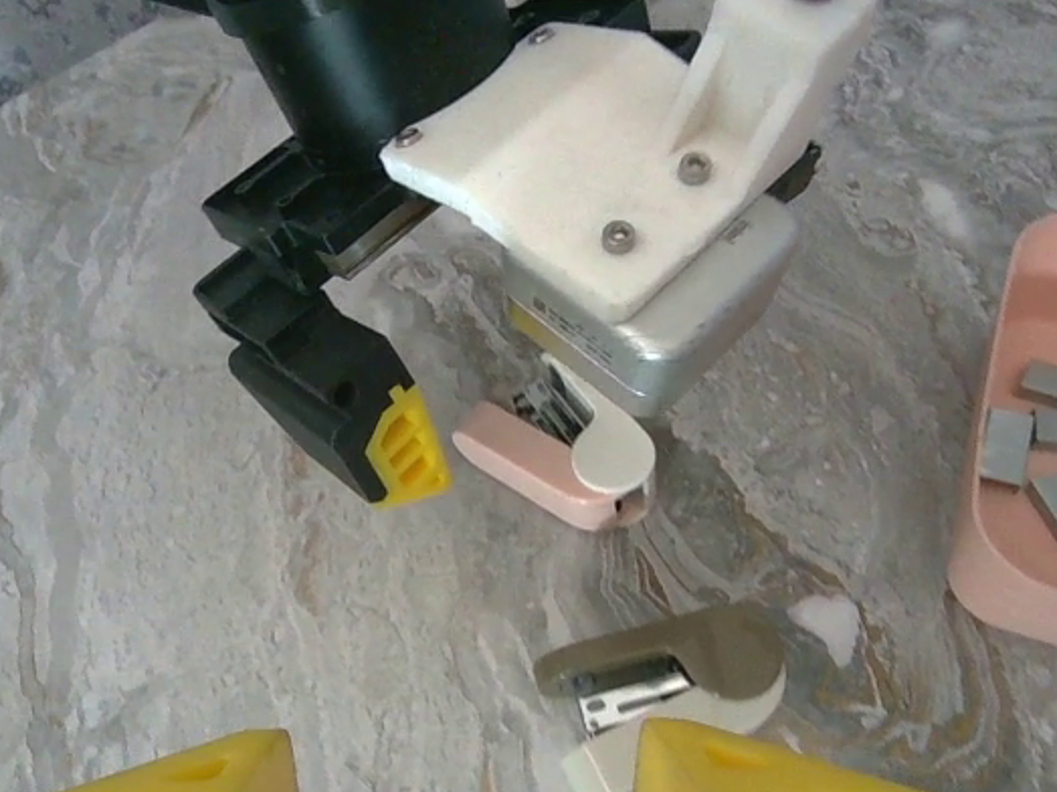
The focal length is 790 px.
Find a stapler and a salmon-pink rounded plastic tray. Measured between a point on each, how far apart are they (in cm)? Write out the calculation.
Stapler: at (704, 665), depth ≈ 20.9 cm
Salmon-pink rounded plastic tray: at (1013, 574), depth ≈ 19.1 cm
Difference across the image ≈ 7.5 cm
Depth difference = 20.9 − 19.1 = 1.8 cm
Straight-line distance = √(difference across the image² + depth difference²) = √(7.5² + 1.8²) = 7.7 cm
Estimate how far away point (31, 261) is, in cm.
39.9
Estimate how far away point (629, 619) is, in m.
0.246
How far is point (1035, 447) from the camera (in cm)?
24.6
